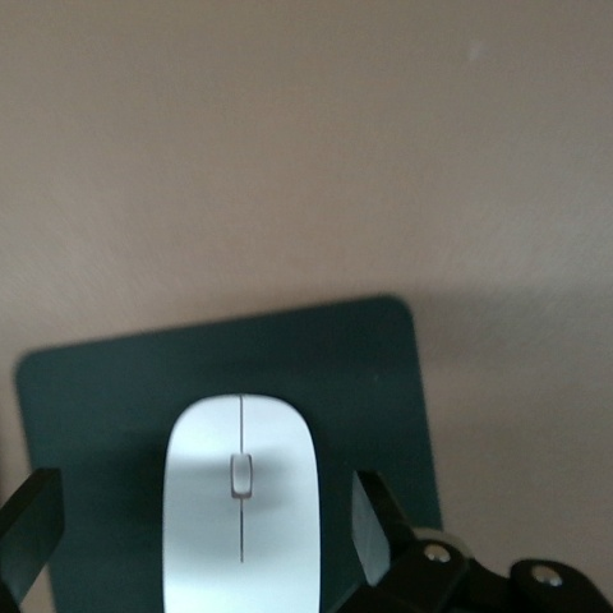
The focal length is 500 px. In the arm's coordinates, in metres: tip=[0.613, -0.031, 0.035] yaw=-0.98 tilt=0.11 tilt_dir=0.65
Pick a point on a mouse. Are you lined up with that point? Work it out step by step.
Mouse: pixel (242, 501)
Spot straight below the gripper: (211, 481)
Error right in the image ≈ 0.012 m
Error up in the image ≈ -0.008 m
Image right, in the arm's axes = (cos(yaw), sin(yaw)) = (cos(-0.98), sin(-0.98)) = (0.557, -0.830)
Image up, in the arm's axes = (-sin(yaw), cos(yaw)) = (0.830, 0.557)
Move = error right * image right + error up * image up = 0.012 * (0.557, -0.830) + (-0.008) * (0.830, 0.557) = (0.000, -0.014) m
Target = tip + move = (0.613, -0.031) + (0.000, -0.014) = (0.613, -0.045) m
Distance to move = sqrt(0.000^2 + (-0.014)^2) = 0.014 m
Lined up (within 0.02 m)? 0.014 < 0.02, so yes
